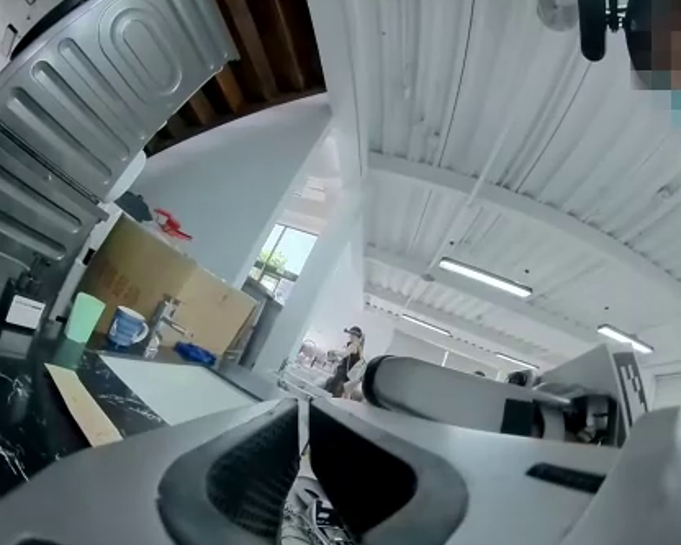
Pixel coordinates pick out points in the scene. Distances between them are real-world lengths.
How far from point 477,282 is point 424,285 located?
980 millimetres

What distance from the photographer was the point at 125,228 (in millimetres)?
769

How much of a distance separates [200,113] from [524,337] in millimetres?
5798

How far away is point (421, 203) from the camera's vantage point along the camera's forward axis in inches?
104.12

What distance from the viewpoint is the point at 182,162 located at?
168.9cm

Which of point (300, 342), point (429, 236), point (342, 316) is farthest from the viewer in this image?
point (342, 316)

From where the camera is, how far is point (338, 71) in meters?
1.365

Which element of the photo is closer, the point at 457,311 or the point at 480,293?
the point at 480,293

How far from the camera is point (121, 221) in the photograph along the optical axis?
2.572 feet

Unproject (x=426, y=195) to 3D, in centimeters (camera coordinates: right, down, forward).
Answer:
(90.3, -79.6, 250.4)

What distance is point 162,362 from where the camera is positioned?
0.553m

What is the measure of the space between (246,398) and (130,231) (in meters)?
0.786

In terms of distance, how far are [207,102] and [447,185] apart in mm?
2090

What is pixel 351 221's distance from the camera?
234.2 cm

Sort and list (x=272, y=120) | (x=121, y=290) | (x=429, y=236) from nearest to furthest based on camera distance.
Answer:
1. (x=121, y=290)
2. (x=272, y=120)
3. (x=429, y=236)

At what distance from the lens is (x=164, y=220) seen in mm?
866

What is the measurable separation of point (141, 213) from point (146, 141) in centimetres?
83.8

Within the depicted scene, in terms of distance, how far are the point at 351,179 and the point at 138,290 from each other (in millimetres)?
2094

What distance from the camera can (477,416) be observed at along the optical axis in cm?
9.4

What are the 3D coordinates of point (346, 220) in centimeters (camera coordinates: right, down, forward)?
(6.0, -50.2, 235.0)

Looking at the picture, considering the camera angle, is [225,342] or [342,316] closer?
[225,342]

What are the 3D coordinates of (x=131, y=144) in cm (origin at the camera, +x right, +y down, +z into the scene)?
(-63.4, -41.3, 55.7)

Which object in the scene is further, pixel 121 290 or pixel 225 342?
pixel 225 342
